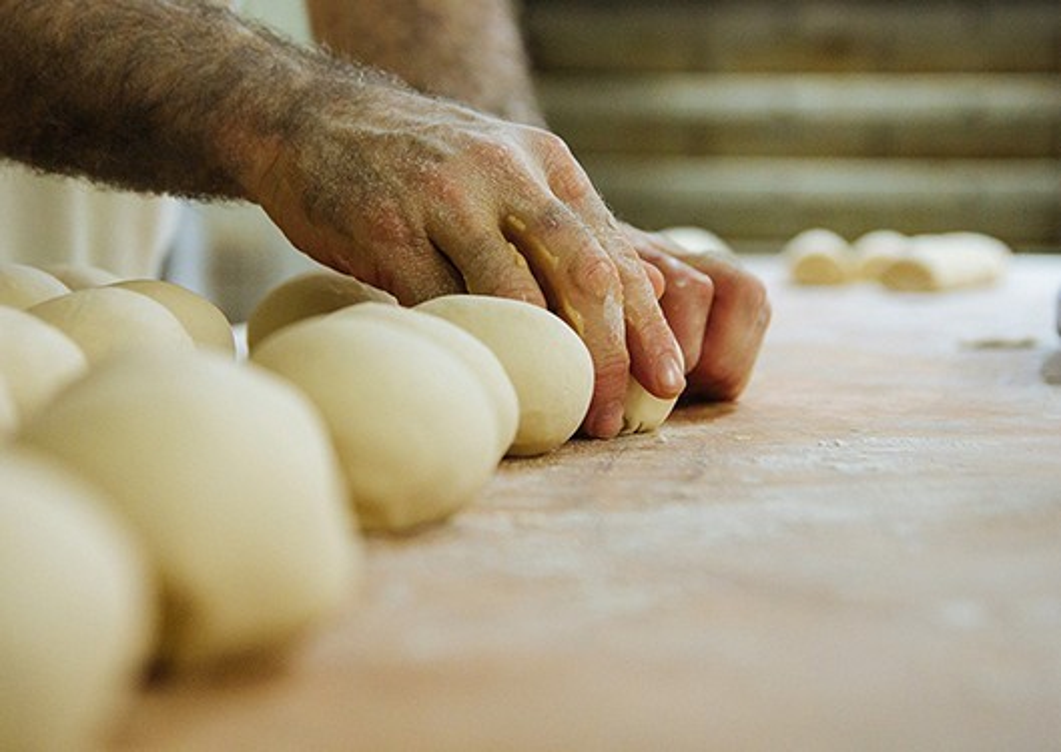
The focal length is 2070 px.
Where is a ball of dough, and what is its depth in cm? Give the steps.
Position in the image: (213, 494)
Edges: (109, 361), (313, 622)
Size in pixels = sqrt((313 - 109)^2 + (622 - 361)^2) = 331 px
True size: about 8.5 cm
Distance = focal length * true size / size in pixels = 2070 * 8.5 / 331 = 53.2 cm
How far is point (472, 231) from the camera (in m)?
0.785
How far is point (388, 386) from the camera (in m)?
0.621
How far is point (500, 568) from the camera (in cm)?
60.4
